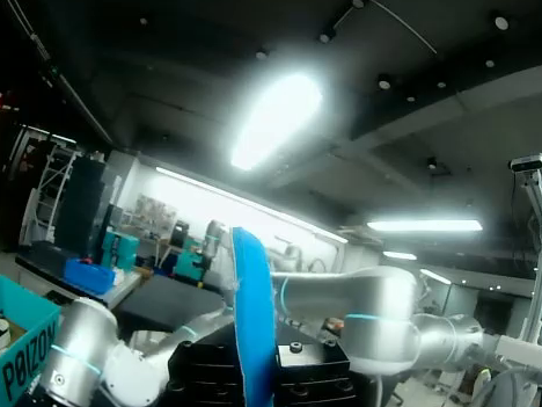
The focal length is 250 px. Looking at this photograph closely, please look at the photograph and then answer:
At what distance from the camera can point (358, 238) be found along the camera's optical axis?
6.541 meters

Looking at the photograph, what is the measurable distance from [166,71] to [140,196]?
3947 mm

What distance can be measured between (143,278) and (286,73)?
8.522 ft

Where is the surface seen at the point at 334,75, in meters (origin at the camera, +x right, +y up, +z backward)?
(0.679, 1.378, -2.315)

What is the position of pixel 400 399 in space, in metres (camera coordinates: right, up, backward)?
(1.657, -2.319, -1.965)

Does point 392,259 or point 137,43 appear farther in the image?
point 392,259

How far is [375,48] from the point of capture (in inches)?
68.65

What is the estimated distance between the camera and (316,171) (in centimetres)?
434.5

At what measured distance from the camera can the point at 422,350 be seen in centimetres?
32.6

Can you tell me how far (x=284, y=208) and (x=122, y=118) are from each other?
14.526 ft

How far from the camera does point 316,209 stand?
6.165m

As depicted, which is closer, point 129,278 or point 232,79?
point 129,278

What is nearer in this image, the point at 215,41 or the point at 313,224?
the point at 215,41

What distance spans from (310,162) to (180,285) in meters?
2.807

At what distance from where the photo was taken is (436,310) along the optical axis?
4.843 meters

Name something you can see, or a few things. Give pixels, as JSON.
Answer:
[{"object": "insole", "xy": [251, 351]}]

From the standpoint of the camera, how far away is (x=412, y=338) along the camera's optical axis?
313 mm

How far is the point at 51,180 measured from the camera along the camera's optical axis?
108.96 inches
